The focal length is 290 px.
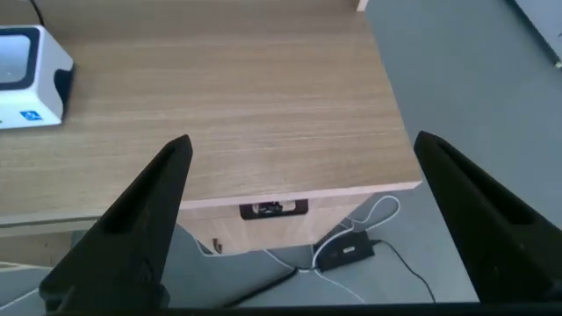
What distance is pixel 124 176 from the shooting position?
356 millimetres

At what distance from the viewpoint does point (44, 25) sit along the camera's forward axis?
1.428ft
